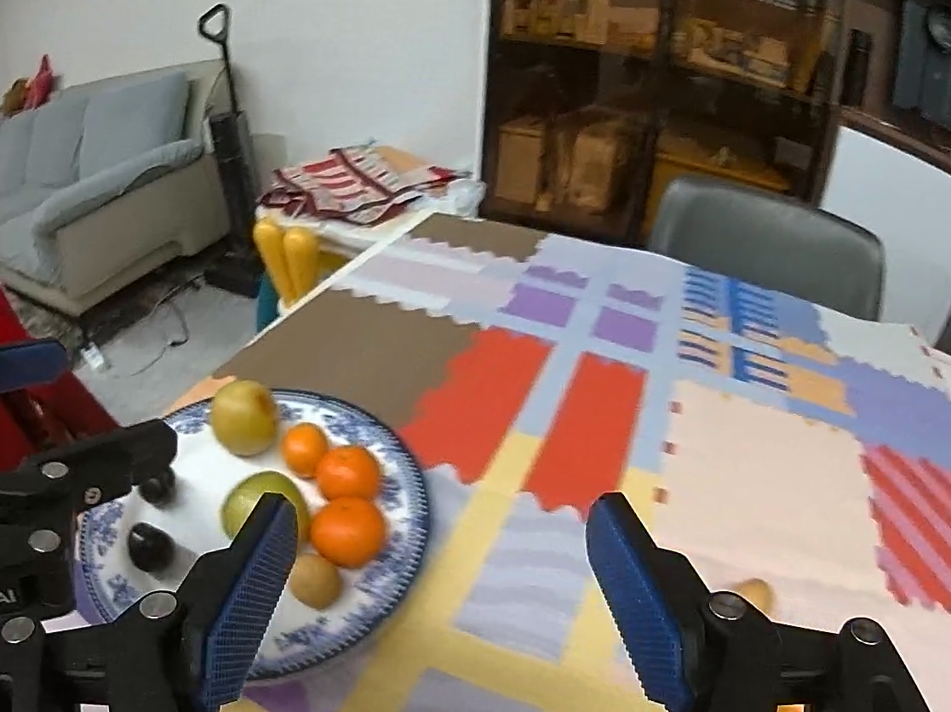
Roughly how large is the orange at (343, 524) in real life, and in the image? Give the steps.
True size ~ 3.7 cm
Opposite edges: (325, 505), (373, 558)
Apparent size = sqrt((373 - 325)**2 + (558 - 505)**2) = 72 px
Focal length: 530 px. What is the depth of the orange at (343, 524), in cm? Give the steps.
Distance = focal length * true size / apparent size = 530 * 3.7 / 72 = 27.2 cm
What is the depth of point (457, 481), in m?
0.326
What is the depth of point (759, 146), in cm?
106.3
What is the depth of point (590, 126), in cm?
121.3
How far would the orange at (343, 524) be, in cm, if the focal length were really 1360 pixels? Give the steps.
Distance = focal length * true size / apparent size = 1360 * 3.7 / 72 = 69.9 cm
